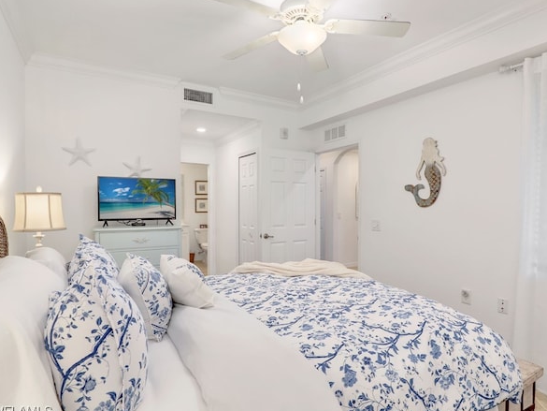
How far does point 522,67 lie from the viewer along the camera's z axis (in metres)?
2.51

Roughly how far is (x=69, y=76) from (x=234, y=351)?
343cm

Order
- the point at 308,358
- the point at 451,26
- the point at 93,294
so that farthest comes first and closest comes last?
the point at 451,26 > the point at 308,358 > the point at 93,294

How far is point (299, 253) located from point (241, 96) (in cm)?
226

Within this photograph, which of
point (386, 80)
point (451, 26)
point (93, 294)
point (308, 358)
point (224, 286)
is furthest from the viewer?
point (386, 80)

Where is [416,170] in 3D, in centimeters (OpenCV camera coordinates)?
(147, -36, 334)

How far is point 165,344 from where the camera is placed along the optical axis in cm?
144

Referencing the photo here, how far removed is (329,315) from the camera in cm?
161

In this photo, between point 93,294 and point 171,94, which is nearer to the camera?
point 93,294

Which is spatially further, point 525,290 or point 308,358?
point 525,290

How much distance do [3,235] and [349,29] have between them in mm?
2299

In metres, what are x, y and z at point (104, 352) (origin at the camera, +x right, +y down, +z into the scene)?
(-0.49, 0.43, 0.98)

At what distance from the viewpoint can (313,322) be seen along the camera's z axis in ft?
4.95

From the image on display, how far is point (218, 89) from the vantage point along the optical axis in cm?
409

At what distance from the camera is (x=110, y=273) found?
139cm

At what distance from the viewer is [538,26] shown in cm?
228

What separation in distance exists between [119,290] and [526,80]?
3.01m

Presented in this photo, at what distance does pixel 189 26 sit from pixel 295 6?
1.11 meters

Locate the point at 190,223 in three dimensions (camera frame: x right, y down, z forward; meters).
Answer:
(-1.85, 0.39, 7.36)

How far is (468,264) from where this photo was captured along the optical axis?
9.50ft

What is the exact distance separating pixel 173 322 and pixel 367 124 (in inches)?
127

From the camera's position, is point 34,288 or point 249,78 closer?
point 34,288

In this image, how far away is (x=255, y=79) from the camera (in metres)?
3.75
